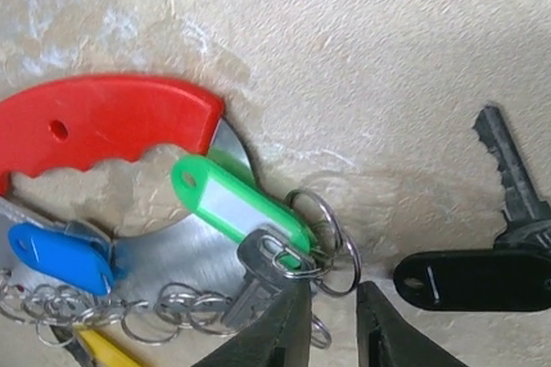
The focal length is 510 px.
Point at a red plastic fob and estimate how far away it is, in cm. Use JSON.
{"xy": [87, 118], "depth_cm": 15.5}
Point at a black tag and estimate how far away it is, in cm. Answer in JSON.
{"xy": [486, 279], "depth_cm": 14.1}
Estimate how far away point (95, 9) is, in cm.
14.1
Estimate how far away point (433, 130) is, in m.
0.128
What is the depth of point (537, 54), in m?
0.111
